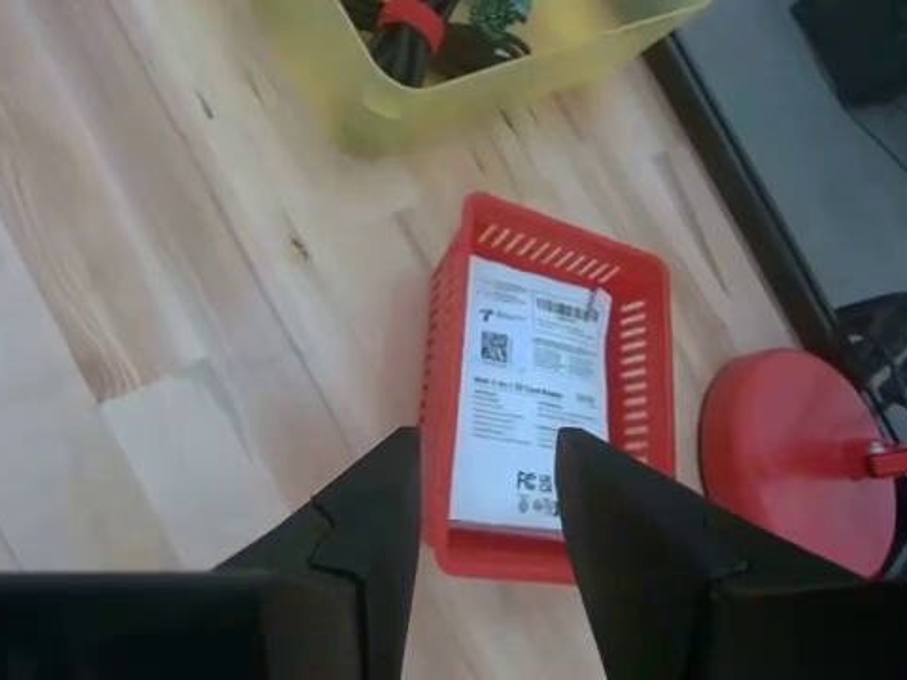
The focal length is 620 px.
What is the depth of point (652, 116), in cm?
42.2
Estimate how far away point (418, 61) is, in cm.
30.0
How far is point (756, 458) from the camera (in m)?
0.34
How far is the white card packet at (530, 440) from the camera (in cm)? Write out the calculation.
Actual size ≈ 11.6 cm
Endpoints: (523, 533), (545, 277)
Size in the image = sqrt((545 - 523)^2 + (533 - 277)^2) = 257 px
Depth = focal length * actual size / size in the image = 620 * 11.6 / 257 = 28.0 cm
